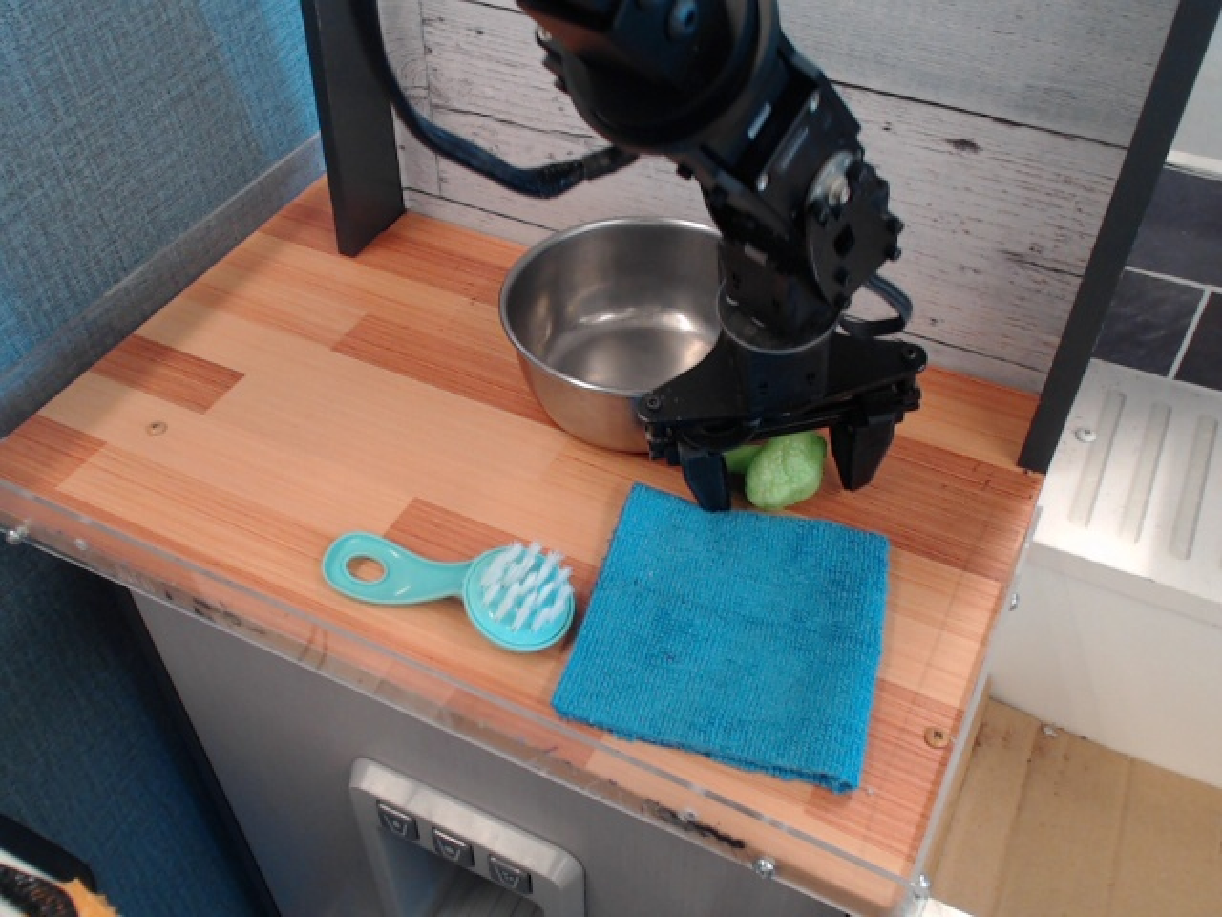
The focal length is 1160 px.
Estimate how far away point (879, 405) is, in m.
0.418
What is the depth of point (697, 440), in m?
0.419
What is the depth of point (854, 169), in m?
0.313
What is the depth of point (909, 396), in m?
0.423
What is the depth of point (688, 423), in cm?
41.9
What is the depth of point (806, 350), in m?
0.365
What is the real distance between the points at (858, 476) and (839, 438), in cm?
1.9
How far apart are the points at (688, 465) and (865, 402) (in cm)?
6.8
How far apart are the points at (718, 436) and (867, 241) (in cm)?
10.6
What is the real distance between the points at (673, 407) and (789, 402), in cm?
4.1
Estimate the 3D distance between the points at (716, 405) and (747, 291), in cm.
5.8
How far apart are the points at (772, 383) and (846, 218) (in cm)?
8.2
